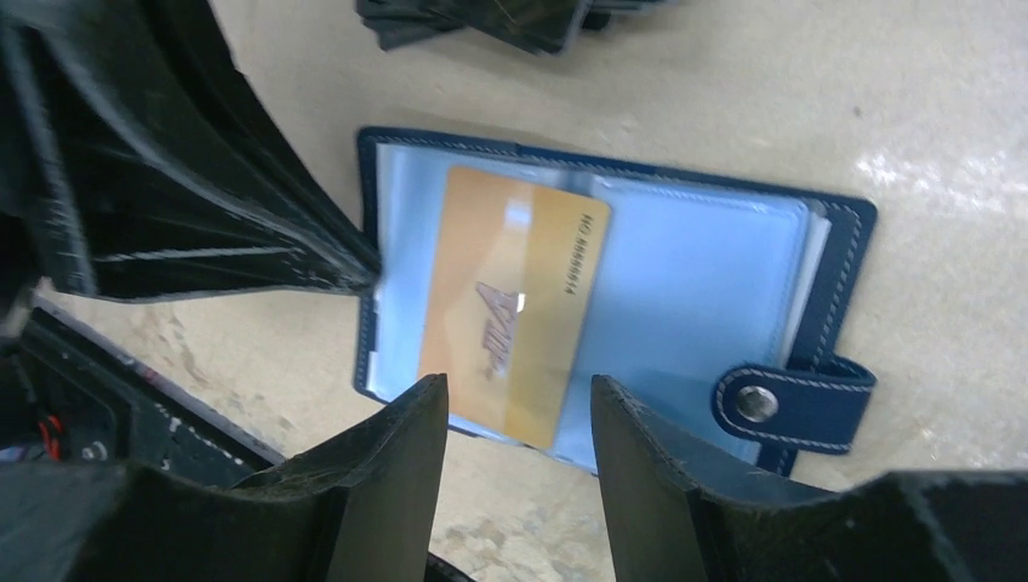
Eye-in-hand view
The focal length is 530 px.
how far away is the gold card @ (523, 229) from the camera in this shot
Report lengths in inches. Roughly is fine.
7 in
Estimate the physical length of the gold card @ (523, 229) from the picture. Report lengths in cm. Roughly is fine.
9 cm
